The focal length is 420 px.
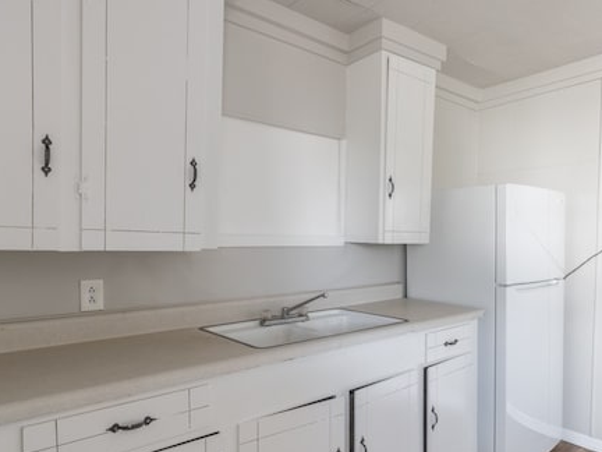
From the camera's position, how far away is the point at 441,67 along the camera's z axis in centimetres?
256

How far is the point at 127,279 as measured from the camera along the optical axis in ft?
5.78

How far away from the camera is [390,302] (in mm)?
2536

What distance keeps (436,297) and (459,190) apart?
2.18 ft

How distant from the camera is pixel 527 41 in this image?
2.29m

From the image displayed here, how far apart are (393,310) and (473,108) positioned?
180 cm

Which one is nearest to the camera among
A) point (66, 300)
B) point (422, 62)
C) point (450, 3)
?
point (66, 300)

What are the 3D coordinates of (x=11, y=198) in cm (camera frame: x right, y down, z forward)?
(-82, -8, 131)

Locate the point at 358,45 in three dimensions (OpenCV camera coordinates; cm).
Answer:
(33, -99, 229)

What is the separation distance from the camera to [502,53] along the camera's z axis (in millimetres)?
2461

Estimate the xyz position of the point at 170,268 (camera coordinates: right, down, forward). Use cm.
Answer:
(-54, 18, 186)

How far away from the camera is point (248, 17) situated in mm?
2051

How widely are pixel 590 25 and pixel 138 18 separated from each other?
2.19m

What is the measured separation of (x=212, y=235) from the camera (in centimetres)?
168

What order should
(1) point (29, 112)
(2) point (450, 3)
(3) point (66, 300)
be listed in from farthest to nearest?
(2) point (450, 3), (3) point (66, 300), (1) point (29, 112)

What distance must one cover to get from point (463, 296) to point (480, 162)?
4.23ft

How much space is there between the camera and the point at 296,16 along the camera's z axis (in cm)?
216

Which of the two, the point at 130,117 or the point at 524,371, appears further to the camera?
the point at 524,371

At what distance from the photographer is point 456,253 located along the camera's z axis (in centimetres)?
234

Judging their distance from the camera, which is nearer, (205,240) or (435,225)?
(205,240)

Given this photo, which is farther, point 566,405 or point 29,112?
point 566,405

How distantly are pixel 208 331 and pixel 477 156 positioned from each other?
94.9 inches

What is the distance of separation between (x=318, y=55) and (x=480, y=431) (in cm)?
225
